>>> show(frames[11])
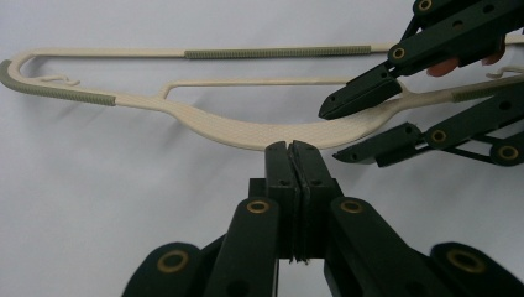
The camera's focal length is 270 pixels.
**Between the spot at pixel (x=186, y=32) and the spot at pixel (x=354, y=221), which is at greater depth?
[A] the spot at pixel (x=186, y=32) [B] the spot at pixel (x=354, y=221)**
[A] the spot at pixel (x=186, y=32)

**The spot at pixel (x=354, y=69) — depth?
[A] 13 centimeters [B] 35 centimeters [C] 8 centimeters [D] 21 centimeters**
[D] 21 centimeters

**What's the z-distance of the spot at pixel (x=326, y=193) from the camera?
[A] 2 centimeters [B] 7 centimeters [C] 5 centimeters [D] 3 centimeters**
[B] 7 centimeters

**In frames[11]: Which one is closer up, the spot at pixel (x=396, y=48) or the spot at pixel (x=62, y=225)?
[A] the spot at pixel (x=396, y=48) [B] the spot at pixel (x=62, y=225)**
[A] the spot at pixel (x=396, y=48)

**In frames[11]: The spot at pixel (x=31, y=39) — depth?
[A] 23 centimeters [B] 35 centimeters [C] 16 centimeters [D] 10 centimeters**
[A] 23 centimeters

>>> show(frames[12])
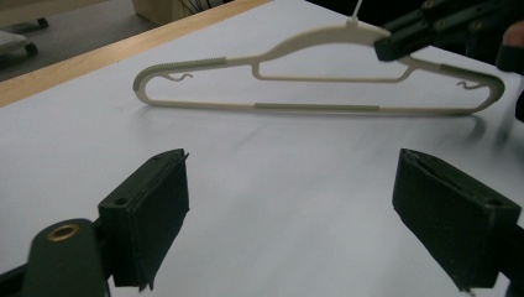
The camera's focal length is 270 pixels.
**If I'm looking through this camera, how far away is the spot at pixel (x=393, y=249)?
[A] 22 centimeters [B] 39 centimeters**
[A] 22 centimeters

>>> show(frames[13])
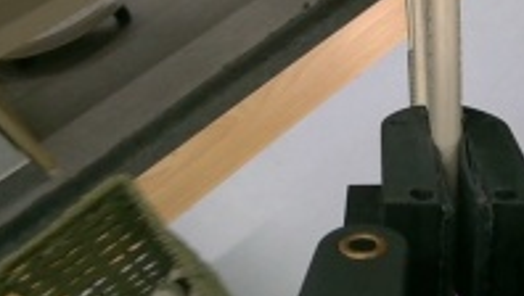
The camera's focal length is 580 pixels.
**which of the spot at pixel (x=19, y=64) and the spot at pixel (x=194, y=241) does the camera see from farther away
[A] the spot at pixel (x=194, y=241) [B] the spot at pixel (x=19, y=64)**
[B] the spot at pixel (x=19, y=64)

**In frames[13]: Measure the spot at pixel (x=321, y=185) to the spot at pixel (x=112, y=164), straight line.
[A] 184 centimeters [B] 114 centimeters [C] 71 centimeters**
[B] 114 centimeters

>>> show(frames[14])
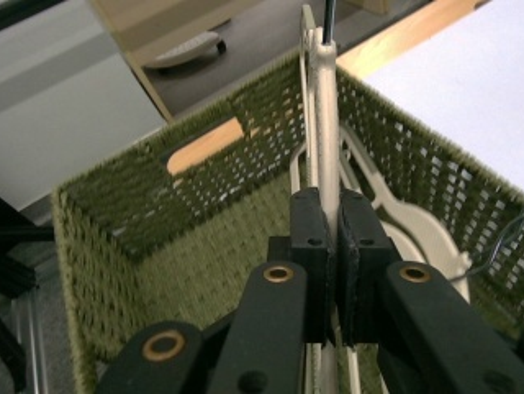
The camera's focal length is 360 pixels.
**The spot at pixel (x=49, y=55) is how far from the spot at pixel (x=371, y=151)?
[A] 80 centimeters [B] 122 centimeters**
[B] 122 centimeters

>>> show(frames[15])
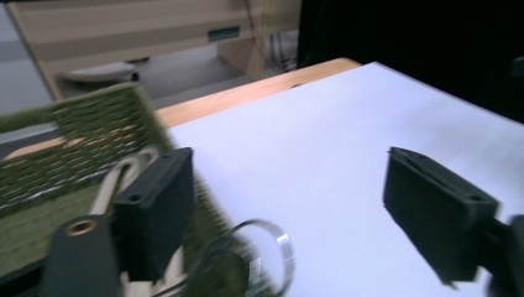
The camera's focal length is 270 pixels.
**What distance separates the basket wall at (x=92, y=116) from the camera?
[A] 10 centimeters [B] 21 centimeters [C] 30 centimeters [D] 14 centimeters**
[C] 30 centimeters

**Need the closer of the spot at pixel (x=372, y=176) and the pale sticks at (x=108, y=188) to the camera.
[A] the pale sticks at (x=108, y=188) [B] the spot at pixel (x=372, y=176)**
[A] the pale sticks at (x=108, y=188)

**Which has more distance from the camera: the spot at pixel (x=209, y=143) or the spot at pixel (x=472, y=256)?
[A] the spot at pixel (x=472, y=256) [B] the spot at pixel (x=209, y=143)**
[B] the spot at pixel (x=209, y=143)

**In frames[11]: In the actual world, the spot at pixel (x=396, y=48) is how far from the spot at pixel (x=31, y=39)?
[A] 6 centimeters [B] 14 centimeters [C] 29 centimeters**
[C] 29 centimeters

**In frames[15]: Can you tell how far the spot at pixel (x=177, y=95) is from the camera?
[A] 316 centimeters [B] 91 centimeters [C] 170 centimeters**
[C] 170 centimeters

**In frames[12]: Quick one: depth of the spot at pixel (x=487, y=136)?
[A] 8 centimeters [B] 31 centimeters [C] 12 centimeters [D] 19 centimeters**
[B] 31 centimeters

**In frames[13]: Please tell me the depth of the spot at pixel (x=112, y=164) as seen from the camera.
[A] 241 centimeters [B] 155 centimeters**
[B] 155 centimeters

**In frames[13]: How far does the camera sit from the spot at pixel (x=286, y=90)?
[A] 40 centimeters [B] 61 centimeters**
[B] 61 centimeters

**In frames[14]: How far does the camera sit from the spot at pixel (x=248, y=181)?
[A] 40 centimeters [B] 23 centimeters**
[A] 40 centimeters

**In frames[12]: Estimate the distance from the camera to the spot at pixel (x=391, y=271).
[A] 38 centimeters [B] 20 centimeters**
[B] 20 centimeters

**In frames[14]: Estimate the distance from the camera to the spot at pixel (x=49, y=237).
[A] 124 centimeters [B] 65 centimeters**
[A] 124 centimeters

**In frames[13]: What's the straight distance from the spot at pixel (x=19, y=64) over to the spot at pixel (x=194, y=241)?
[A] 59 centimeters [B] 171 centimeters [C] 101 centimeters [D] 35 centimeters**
[B] 171 centimeters

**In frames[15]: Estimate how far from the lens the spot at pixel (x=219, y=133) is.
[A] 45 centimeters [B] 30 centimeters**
[A] 45 centimeters

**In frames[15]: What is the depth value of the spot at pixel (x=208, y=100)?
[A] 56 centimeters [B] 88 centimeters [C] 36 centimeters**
[A] 56 centimeters

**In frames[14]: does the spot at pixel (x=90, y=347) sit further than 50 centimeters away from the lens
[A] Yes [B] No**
[B] No

